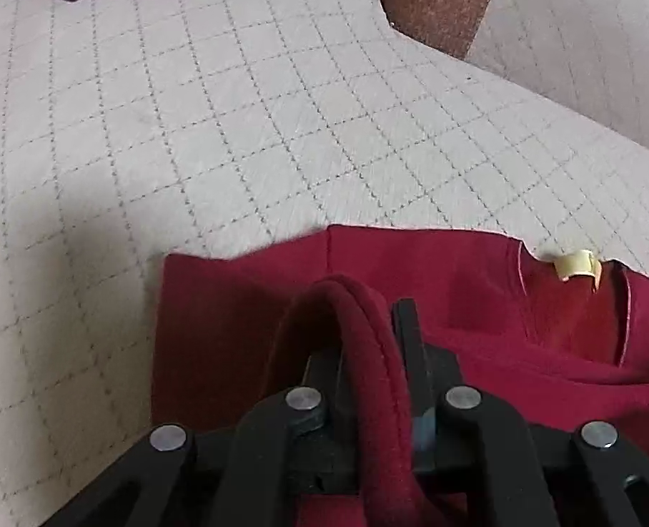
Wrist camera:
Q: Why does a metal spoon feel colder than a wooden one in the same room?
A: Metal conducts heat away from your hand faster than wood does.
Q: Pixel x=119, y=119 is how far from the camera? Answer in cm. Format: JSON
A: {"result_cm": 22.9}
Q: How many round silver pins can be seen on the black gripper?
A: There are four round silver pins.
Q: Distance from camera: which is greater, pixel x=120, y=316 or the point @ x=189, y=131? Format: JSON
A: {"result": "point @ x=189, y=131"}
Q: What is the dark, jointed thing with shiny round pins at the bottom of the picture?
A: A black robot gripper
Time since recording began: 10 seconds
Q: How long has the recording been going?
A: The recording has been going for 10 seconds.
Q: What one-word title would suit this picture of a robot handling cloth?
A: Grasp
